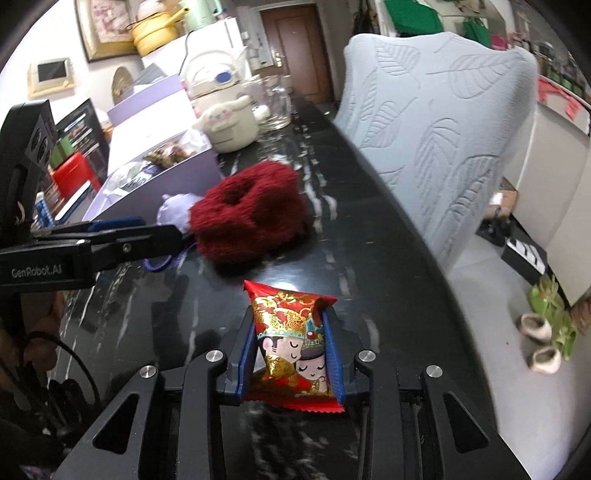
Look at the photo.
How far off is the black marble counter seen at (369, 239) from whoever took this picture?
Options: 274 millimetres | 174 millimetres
174 millimetres
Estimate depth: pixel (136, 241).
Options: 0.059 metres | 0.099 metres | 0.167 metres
0.099 metres
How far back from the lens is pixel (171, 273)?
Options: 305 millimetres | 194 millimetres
194 millimetres
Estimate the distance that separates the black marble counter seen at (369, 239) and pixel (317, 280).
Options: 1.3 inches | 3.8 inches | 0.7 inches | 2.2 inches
2.2 inches
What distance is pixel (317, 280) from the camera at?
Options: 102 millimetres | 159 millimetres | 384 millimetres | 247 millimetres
159 millimetres
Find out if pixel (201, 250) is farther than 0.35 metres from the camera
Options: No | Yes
No
